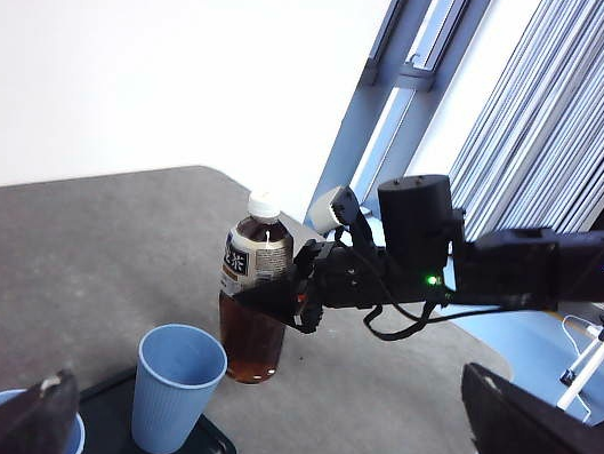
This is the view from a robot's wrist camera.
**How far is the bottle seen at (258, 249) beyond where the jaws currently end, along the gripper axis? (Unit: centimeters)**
38.4 centimeters

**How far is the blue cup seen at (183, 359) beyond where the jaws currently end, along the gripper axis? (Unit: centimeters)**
35.4 centimeters

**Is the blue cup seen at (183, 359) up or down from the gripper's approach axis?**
down

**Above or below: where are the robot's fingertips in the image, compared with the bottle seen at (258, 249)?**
below

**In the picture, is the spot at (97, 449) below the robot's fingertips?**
yes

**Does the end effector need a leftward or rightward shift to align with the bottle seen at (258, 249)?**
left

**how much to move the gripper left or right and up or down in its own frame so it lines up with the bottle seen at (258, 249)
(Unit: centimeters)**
1.4 centimeters left / 10.4 centimeters down

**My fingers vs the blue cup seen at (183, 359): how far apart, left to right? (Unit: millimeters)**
91 millimeters left

